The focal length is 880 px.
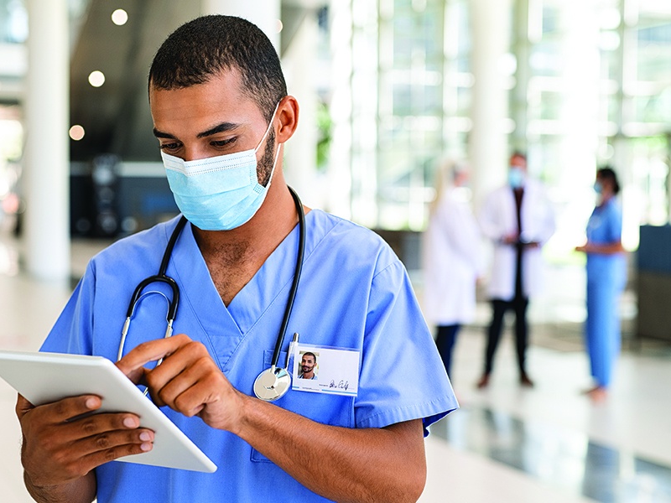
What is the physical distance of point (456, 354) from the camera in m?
7.52

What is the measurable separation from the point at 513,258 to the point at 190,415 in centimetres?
538

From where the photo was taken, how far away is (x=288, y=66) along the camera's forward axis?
1592 centimetres

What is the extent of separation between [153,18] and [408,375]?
41.1 feet

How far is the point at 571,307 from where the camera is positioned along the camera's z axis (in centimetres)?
1070

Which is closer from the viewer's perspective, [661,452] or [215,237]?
[215,237]

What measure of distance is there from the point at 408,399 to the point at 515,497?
287 centimetres

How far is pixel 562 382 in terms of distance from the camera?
21.5ft

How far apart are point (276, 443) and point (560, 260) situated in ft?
47.3

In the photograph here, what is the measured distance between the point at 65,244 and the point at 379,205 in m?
7.69

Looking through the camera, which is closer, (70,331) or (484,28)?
(70,331)

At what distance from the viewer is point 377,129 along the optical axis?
18579 mm

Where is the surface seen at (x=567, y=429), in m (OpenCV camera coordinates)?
(1.36, 1.05, 5.21)

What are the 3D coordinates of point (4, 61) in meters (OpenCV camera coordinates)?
(-9.47, -5.44, 24.96)

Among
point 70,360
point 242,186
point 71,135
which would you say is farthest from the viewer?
point 71,135

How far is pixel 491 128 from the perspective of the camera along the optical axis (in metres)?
12.8

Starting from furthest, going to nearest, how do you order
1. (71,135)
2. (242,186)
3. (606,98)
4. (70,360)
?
(71,135)
(606,98)
(242,186)
(70,360)

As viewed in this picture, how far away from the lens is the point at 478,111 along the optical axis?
42.0 feet

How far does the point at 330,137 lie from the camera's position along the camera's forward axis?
68.0ft

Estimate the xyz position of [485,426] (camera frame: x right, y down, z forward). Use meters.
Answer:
(0.89, 1.03, 5.24)

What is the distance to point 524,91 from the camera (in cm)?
1411

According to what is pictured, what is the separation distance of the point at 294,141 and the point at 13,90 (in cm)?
1658
